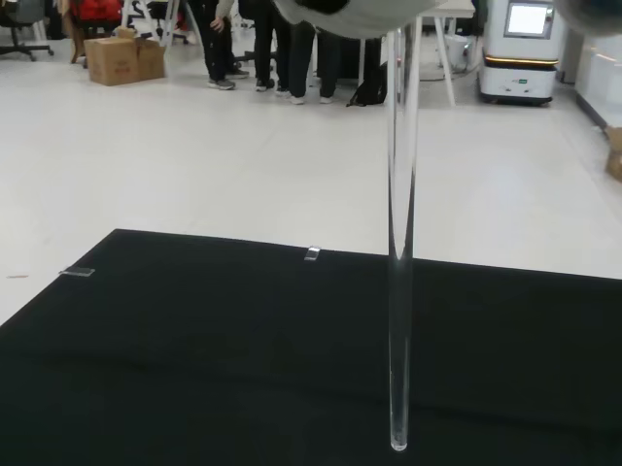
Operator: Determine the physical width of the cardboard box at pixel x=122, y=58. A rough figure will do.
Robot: 42 centimetres
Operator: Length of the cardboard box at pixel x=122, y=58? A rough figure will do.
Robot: 59 centimetres
